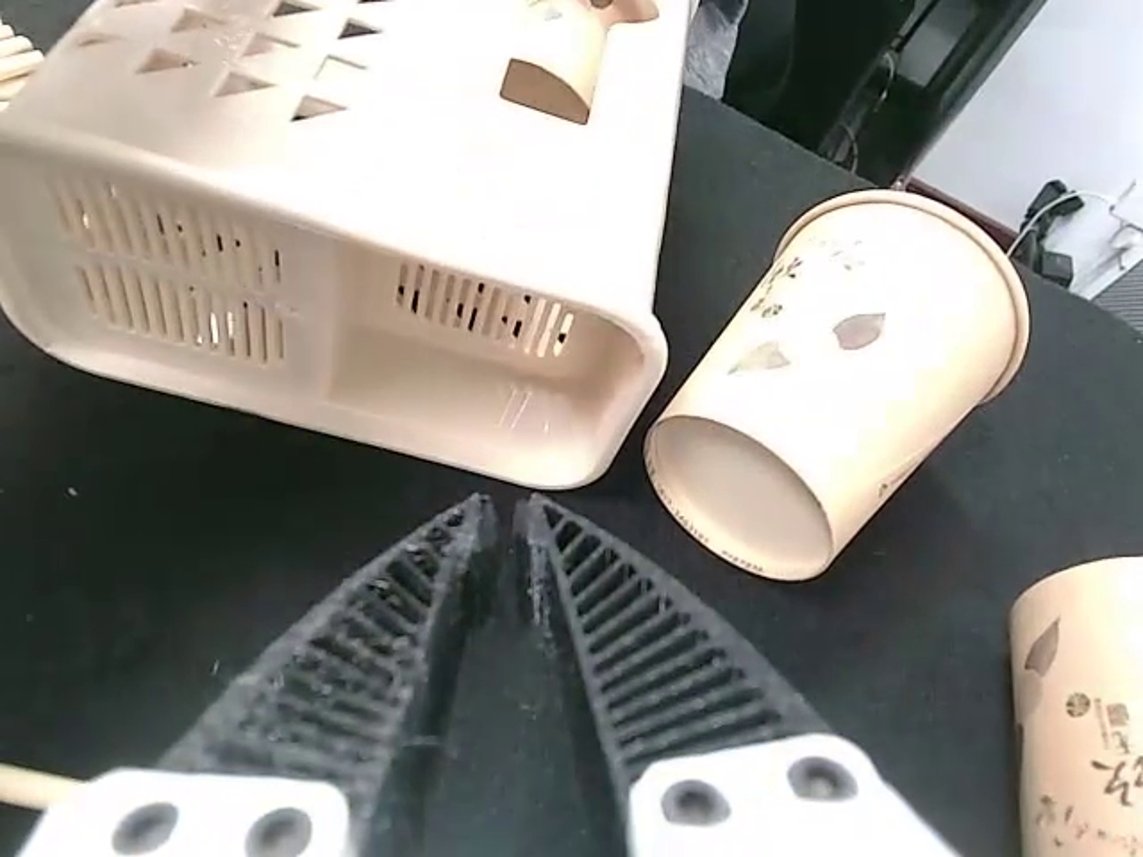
Query: the tipped tan paper cup at (842,409), width
[millimeters] Tell me briefly.
Result: For the tipped tan paper cup at (842,409), the width is 60mm.
Query: Work out how long the tipped tan paper cup at (842,409) is. [millimeters] Tell me briefly.
Result: Taking its longest dimension, the tipped tan paper cup at (842,409) measures about 107mm.
Query: How far from the camera would you say the black worktop at (159,518) is in millimeters? Tell me briefly.
Result: The camera is separated from the black worktop at (159,518) by 187mm.
